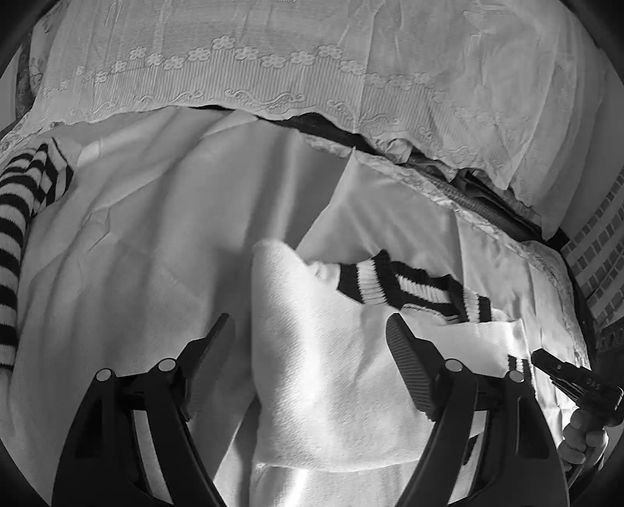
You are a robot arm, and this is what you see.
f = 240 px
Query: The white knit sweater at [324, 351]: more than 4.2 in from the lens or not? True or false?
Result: True
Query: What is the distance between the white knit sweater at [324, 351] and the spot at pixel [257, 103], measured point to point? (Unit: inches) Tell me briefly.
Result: 20.2 in
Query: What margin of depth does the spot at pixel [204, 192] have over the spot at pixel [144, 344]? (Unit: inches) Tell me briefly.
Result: Just about 4.8 in.
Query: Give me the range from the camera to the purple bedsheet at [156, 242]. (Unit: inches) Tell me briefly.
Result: About 6.5 in.
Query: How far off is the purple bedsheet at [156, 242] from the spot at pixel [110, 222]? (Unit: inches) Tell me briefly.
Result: Looks like 2.8 in.
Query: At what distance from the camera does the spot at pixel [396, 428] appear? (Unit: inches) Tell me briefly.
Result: Close to 5.2 in.
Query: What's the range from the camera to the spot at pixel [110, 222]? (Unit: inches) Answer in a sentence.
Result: The camera is 6.7 in from the spot at pixel [110, 222].
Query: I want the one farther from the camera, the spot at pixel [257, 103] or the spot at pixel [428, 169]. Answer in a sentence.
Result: The spot at pixel [428, 169] is more distant.
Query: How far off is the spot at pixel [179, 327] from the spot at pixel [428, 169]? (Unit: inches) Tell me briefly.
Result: Approximately 24.9 in.
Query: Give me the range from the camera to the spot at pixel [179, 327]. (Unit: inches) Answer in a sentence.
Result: It's 5.2 in away.
